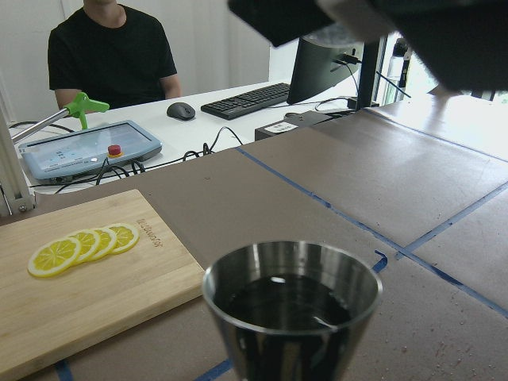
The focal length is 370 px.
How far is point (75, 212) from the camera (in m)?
0.513
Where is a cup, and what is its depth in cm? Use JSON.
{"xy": [291, 305], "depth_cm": 13.3}
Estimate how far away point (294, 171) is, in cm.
66.7
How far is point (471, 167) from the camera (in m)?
0.701
